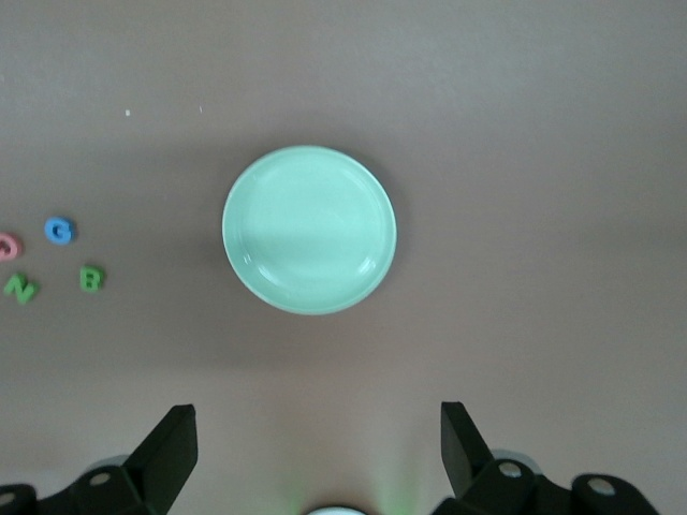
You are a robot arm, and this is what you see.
> Please check if the green plate's width goes beyond 28 centimeters.
No
> What's the depth to the green plate?
Approx. 49.1 centimeters
